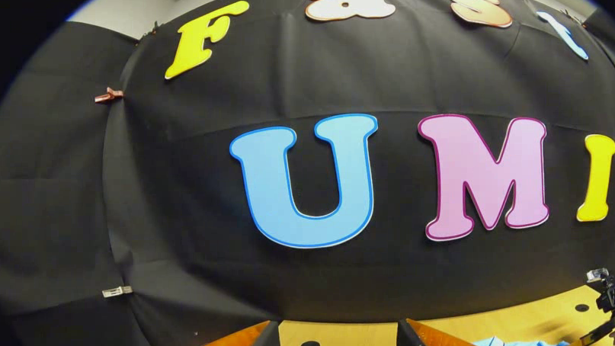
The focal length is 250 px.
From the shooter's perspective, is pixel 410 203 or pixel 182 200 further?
pixel 182 200

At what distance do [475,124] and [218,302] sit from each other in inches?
34.52

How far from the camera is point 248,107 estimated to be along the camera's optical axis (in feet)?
1.818

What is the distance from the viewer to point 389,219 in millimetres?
493

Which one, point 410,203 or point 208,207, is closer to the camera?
point 410,203

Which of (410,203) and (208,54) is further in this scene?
(208,54)

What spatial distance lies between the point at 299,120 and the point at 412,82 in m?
0.267

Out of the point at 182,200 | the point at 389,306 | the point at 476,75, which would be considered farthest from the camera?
the point at 182,200

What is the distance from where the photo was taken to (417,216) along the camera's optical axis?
18.78 inches

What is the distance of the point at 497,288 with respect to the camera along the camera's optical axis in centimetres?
43.6

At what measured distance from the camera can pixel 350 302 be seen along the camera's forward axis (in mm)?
546

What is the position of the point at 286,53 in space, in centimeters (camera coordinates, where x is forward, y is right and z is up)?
(54.4, -6.0, 34.2)

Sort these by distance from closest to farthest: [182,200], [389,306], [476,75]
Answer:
[476,75]
[389,306]
[182,200]

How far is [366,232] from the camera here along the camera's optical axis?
50.7 cm

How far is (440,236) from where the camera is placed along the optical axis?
46.4 cm

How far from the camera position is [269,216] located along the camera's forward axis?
1.806 feet

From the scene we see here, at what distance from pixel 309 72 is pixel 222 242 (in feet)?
1.732

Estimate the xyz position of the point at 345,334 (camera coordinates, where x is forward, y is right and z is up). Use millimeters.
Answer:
(539, 95, -511)

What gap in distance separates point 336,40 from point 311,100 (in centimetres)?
20.2

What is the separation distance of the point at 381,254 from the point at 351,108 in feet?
1.228

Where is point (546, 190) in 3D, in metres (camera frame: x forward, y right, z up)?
(0.378, 0.570, -0.013)

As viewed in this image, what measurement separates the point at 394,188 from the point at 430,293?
1.084 ft

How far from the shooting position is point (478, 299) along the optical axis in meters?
0.457
